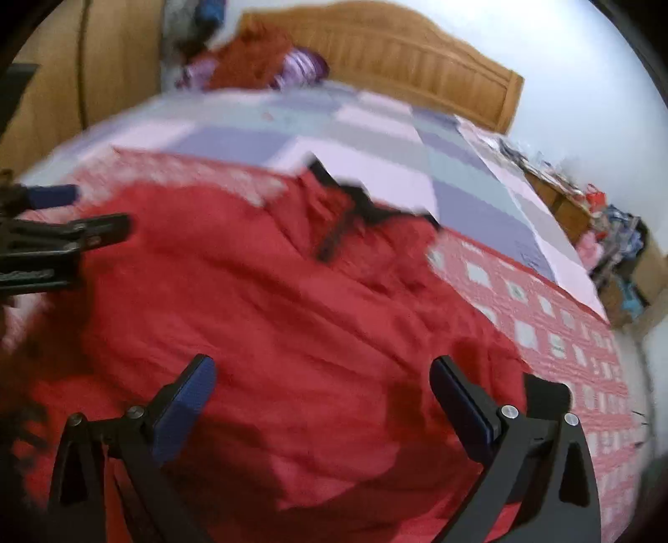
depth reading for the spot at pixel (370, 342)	0.180 meters
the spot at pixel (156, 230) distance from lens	0.215 meters
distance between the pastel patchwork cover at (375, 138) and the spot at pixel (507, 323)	0.592 meters
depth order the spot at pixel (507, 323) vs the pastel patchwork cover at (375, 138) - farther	the pastel patchwork cover at (375, 138)
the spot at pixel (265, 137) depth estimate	0.512 meters
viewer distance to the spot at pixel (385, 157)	0.533 meters
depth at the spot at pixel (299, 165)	0.430 meters
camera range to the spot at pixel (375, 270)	0.226 meters
